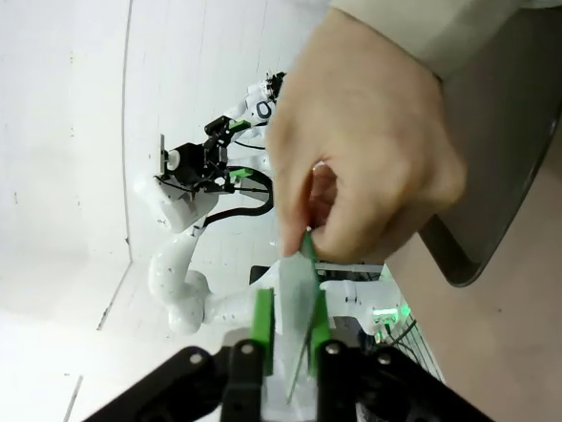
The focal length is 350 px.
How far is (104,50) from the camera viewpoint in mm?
2486

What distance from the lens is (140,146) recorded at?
9.709 feet

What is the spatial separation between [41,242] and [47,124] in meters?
1.489

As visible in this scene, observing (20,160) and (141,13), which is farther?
(20,160)

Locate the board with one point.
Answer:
(295, 293)

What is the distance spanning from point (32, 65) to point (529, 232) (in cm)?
370.0

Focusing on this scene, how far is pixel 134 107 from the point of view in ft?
9.104

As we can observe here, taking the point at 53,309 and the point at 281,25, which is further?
the point at 53,309

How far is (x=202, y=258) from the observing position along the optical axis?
373.6 cm

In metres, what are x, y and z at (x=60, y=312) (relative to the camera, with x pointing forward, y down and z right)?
(2.779, 0.994, -2.179)

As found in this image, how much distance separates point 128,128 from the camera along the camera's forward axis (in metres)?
2.868

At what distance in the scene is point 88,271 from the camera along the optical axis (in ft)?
10.930

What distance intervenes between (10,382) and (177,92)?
116.60 inches

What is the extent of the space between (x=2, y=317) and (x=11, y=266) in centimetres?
78.1

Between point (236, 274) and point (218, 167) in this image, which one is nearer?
point (218, 167)

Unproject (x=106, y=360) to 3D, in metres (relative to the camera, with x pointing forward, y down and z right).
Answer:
(2.516, 1.298, -1.529)

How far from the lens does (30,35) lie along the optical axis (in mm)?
2298

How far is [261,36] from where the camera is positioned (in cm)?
258.6
